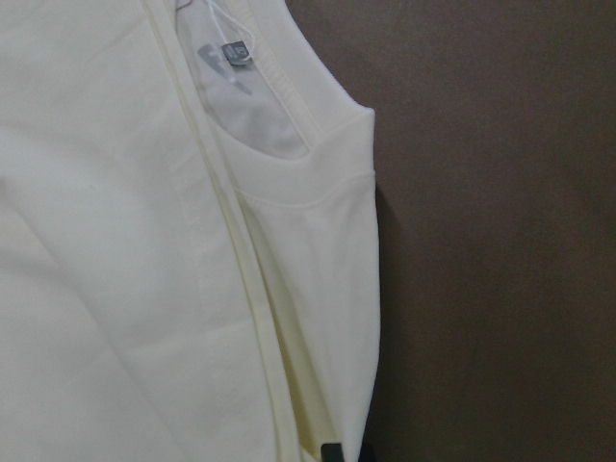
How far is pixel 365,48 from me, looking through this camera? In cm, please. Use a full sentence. Looking through the camera, pixel 365,48 is about 20.4 cm away.
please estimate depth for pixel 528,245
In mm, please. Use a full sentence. The range from the camera to pixel 528,245 is 180 mm.
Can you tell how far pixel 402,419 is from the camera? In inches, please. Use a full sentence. Pixel 402,419 lies at roughly 7.3 in from the camera.
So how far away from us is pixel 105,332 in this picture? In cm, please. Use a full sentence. Pixel 105,332 is at a depth of 22.2 cm.
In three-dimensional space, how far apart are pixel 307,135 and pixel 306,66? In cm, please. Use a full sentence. The distance separating pixel 307,135 and pixel 306,66 is roughly 3.3 cm.
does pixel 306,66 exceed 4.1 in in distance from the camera yes
